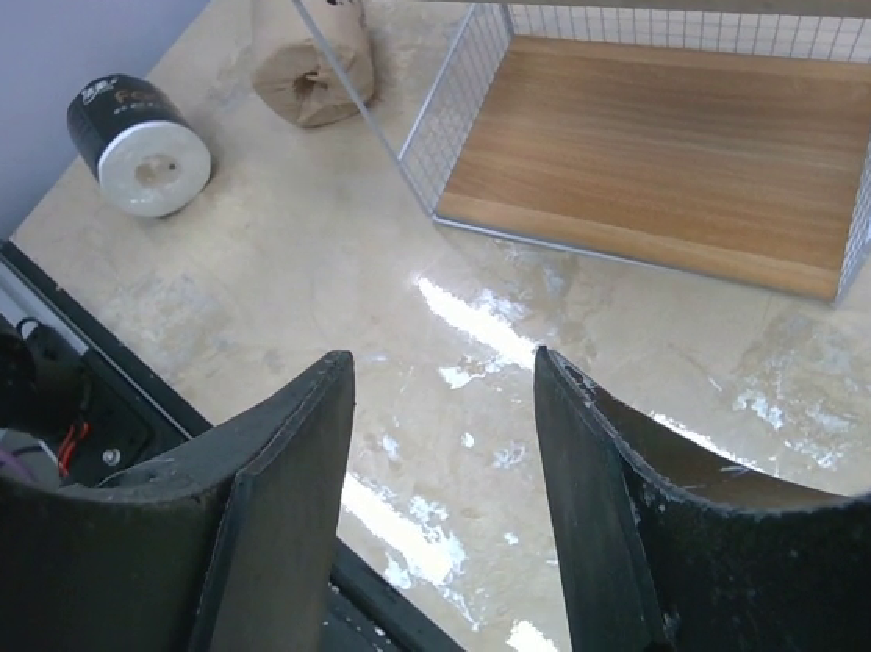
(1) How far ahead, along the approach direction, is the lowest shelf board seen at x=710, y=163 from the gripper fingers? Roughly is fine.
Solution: around 27 cm
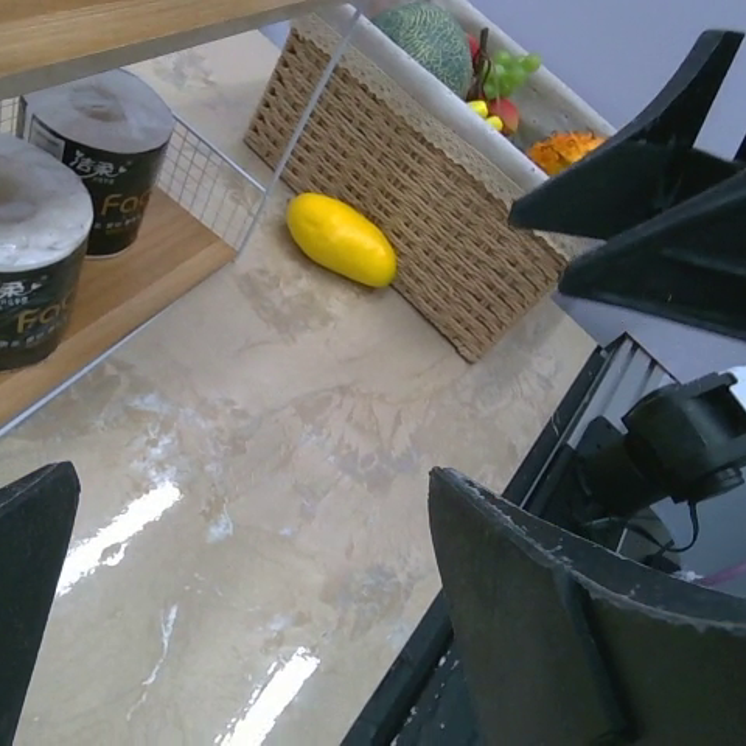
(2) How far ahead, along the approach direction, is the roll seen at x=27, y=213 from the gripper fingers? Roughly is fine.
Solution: around 20 cm
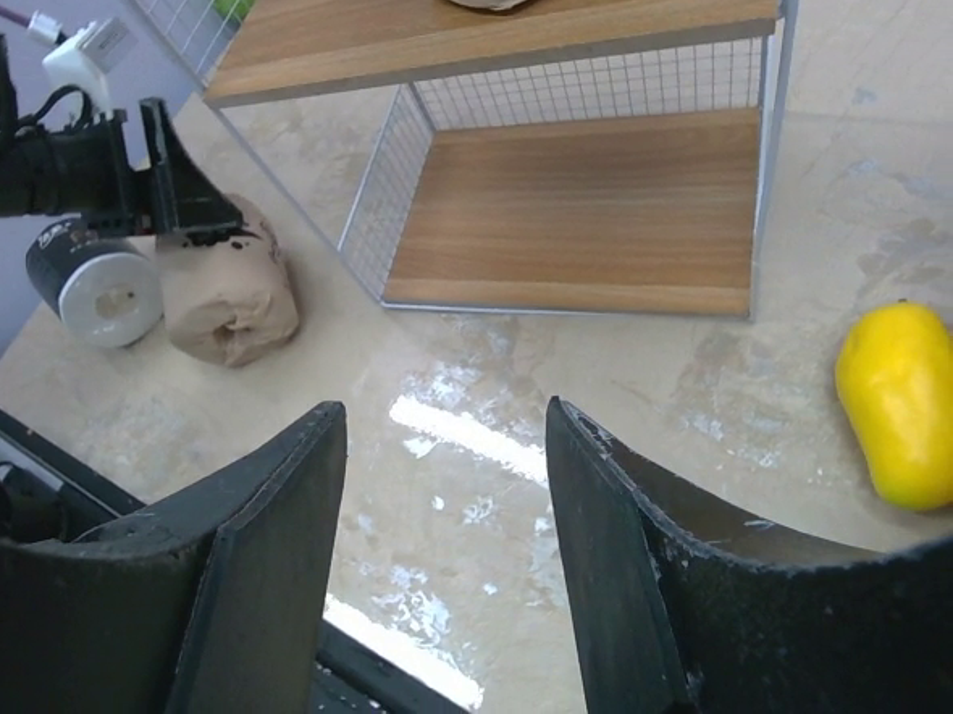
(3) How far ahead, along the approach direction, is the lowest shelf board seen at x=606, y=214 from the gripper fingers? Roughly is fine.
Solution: around 32 cm
